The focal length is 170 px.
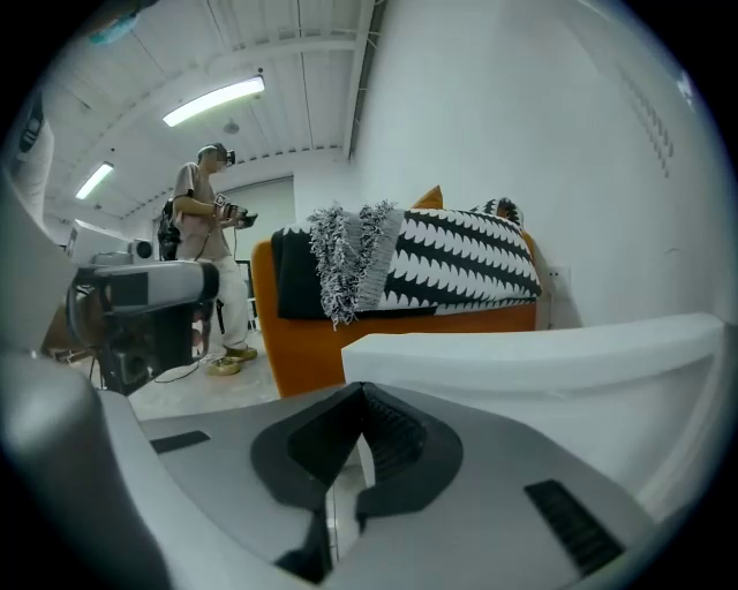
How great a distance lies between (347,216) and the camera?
10.14 inches

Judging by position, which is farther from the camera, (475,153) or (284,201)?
(284,201)

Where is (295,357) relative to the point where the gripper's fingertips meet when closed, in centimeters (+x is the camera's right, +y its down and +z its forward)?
(-11.5, 5.2, 16.7)

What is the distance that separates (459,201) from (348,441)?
0.82m

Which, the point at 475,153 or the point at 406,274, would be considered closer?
the point at 406,274

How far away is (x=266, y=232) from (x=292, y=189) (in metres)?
0.85

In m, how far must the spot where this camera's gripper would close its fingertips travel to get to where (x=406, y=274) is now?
0.17

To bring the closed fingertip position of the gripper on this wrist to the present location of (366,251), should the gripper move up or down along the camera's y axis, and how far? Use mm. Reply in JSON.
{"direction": "up", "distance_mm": 115}

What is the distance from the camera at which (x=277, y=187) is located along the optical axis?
2531mm

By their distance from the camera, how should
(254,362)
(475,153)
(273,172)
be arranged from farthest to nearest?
(273,172), (254,362), (475,153)

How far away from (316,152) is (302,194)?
85.7 centimetres

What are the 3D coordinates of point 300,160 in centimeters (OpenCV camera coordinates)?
(-114.8, -230.2, 242.5)

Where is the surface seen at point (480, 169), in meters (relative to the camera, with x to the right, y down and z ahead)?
(0.397, -0.445, 0.474)

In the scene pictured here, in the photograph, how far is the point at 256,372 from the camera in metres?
0.85

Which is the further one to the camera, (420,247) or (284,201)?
(284,201)

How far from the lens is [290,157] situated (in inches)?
94.25

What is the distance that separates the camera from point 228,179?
7.489 feet

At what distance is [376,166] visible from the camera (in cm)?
154.5

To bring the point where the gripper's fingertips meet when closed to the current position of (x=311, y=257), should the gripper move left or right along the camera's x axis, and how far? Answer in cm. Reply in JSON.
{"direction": "left", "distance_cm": 7.5}

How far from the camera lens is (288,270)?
24.7 centimetres

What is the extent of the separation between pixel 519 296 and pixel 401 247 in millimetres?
244

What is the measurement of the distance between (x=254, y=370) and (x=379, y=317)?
100.5cm

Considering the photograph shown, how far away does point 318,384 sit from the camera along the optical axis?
0.28 meters

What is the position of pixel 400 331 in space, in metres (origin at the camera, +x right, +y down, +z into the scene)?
(0.055, 0.060, 0.287)

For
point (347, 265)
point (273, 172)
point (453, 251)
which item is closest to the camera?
point (347, 265)

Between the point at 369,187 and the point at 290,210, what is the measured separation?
1482 mm

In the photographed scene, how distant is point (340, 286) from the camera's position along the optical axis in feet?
0.74
